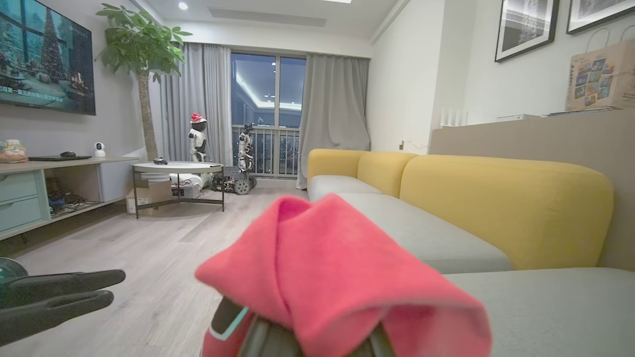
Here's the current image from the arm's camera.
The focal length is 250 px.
Please compute the straight-line distance between point (x=351, y=53) and point (x=282, y=49). Answer in feet. Format: JSON
=> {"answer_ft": 3.5}
Please compute the straight-line distance between point (x=103, y=119) and point (x=190, y=193). Answer in feet. Format: JSON
=> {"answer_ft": 3.5}
Please compute the straight-line distance between point (x=101, y=331) and point (x=266, y=147). Answer in feet. Format: JSON
=> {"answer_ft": 11.0}
Is point (x=351, y=53) or point (x=166, y=176) the nearer one? Format: JSON
=> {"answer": "point (x=166, y=176)"}
How far into the scene is point (x=266, y=147), counting from the camera? Answer in feet. Format: JSON
=> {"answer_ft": 13.2}
For this image, determine the depth of point (x=101, y=331). Answer in feet. Format: JSON
=> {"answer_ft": 2.9}
